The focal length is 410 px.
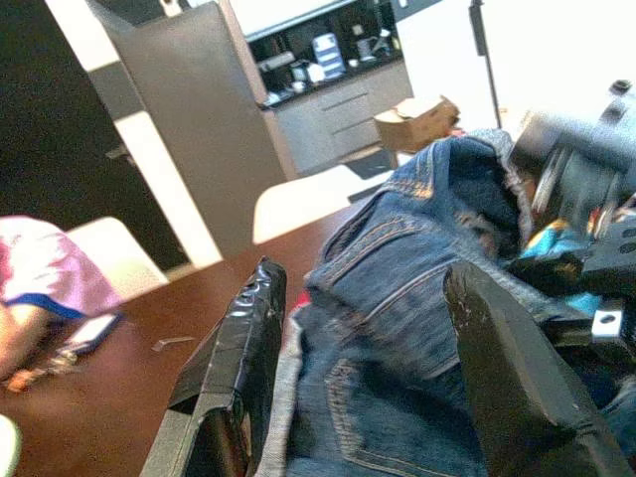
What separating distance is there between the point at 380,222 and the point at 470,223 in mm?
67

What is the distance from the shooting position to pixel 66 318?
74.9 centimetres

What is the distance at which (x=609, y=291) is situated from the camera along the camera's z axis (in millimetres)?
163

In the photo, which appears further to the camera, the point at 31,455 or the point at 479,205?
the point at 31,455

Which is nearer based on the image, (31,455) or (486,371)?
(486,371)

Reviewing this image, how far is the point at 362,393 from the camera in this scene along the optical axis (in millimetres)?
259

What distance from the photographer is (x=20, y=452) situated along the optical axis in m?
0.431

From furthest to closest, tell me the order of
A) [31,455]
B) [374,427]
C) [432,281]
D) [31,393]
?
[31,393] > [31,455] > [374,427] > [432,281]

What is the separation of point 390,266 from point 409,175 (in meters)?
0.071

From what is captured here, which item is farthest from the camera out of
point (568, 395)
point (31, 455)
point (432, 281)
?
point (31, 455)

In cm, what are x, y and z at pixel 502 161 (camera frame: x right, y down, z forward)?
(11.4, -4.9, 25.6)

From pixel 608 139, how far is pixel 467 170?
0.291 ft

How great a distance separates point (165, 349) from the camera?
509 mm

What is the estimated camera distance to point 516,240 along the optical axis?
0.901ft

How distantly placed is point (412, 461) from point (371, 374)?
5.5 centimetres

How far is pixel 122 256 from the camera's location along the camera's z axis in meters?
1.069

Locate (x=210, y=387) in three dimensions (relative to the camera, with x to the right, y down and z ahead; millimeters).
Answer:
(-18, 24, 65)

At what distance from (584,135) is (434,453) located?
182mm

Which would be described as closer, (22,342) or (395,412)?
(395,412)

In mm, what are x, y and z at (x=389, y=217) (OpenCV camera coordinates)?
(38, -13, 234)

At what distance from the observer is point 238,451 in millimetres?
65

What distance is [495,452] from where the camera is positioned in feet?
0.243

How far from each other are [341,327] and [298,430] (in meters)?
0.072
